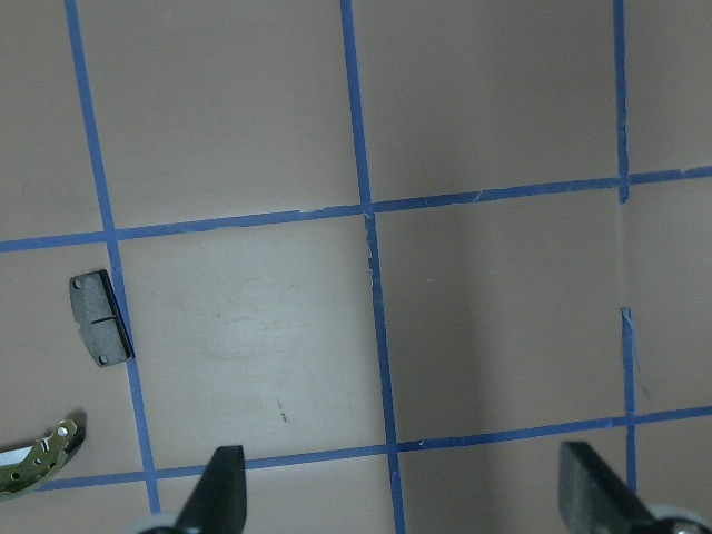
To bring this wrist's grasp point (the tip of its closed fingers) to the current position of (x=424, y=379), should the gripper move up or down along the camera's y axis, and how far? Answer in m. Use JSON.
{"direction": "down", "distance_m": 0.051}

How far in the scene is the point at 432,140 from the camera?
1.555 feet

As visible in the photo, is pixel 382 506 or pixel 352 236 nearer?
pixel 352 236

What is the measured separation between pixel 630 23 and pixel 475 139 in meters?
0.173

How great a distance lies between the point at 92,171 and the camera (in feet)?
1.534

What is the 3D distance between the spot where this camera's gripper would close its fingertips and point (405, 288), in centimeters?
33.6

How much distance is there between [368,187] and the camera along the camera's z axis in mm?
478

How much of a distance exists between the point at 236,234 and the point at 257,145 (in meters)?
0.084

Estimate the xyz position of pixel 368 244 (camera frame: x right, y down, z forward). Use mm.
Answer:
(9, -23, 485)

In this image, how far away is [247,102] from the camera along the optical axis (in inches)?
18.27

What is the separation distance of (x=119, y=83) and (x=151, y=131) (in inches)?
1.93

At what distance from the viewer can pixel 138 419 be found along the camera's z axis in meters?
0.501

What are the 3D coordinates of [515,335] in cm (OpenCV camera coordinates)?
(15.2, 6.5, 50.2)

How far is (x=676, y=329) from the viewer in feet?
1.663

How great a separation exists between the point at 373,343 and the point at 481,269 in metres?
0.125

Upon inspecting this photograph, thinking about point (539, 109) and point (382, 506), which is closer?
point (539, 109)

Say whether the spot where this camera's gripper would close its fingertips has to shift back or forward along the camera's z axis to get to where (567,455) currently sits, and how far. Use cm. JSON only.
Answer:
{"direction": "back", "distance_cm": 2.1}

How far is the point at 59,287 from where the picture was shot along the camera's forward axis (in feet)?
1.576

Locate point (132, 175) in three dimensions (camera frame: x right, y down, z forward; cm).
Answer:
(-20.6, -8.5, 46.9)

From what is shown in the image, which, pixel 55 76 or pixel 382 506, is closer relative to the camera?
pixel 55 76

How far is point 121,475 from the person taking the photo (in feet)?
1.668

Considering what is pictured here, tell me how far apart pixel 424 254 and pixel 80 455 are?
0.388 metres

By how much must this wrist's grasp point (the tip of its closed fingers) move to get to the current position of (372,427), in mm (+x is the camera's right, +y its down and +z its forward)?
(1, 99, 350)

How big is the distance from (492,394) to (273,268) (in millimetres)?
247

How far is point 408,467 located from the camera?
51.7cm
